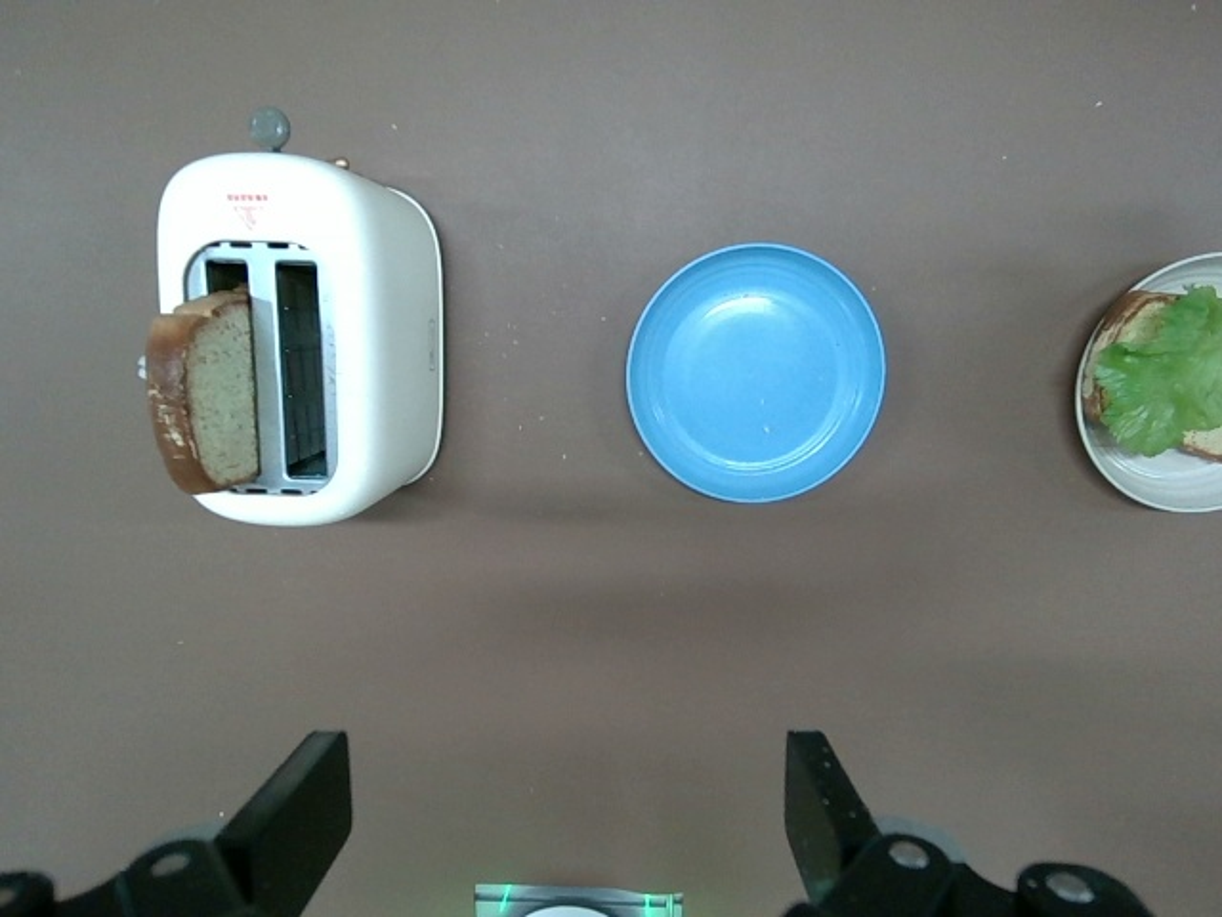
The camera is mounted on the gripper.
nearest to cam (the blue plate at 758,373|the toaster at 373,342) ... toaster
object width the blue plate at 758,373 (centimeters) ... 19.8
